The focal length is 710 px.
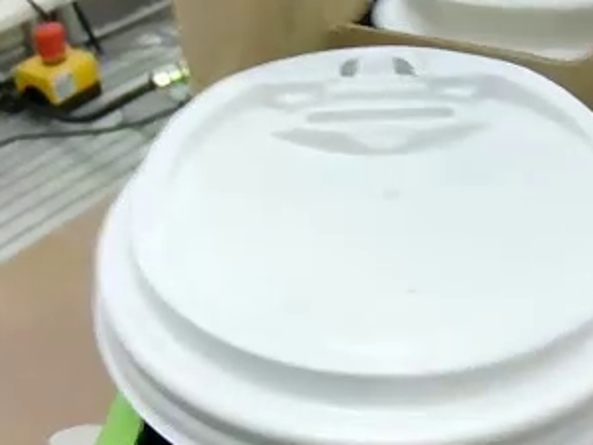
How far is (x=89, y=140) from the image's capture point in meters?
0.762

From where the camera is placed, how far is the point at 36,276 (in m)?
0.361

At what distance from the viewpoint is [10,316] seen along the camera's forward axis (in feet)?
1.110

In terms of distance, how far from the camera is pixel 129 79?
88.1 centimetres

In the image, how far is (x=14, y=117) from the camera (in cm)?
82.1

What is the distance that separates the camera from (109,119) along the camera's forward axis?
79.4 cm

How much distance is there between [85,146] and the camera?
75.2 cm

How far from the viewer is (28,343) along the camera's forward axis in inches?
12.68

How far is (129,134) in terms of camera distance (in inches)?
30.01
